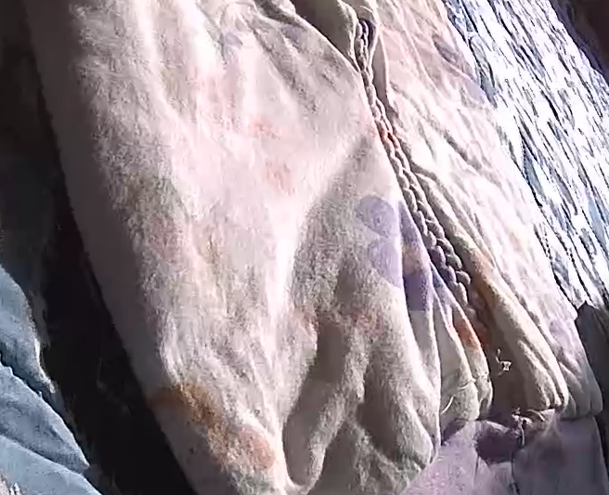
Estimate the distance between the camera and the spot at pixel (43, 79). approx. 19.2 centimetres
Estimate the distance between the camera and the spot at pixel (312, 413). approx. 19.0 centimetres
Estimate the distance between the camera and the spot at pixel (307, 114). approx. 25.7 centimetres
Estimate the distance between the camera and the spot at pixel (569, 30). approx. 100.1 centimetres
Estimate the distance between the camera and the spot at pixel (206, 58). approx. 22.0 centimetres
